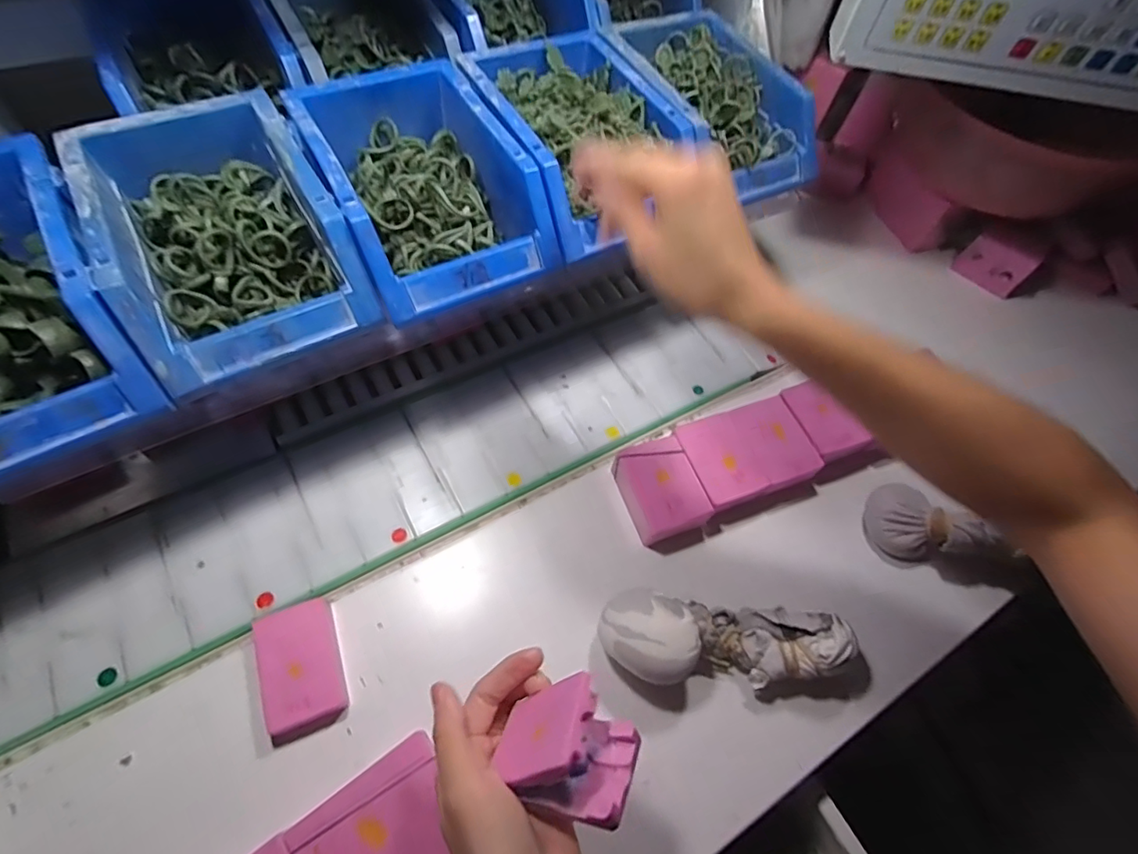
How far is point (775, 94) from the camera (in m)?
0.406
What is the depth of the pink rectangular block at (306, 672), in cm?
33.9
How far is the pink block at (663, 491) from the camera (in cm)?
41.7
